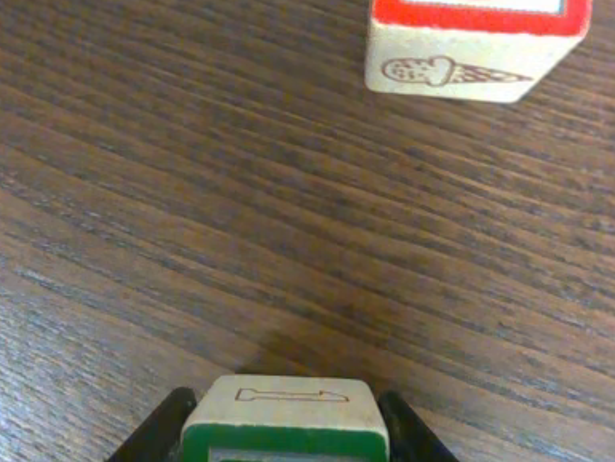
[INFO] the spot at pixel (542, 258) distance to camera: 10 cm
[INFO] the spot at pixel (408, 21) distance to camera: 8 cm
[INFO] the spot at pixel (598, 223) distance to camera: 10 cm
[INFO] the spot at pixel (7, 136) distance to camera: 11 cm
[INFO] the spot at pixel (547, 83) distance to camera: 10 cm
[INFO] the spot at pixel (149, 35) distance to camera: 11 cm
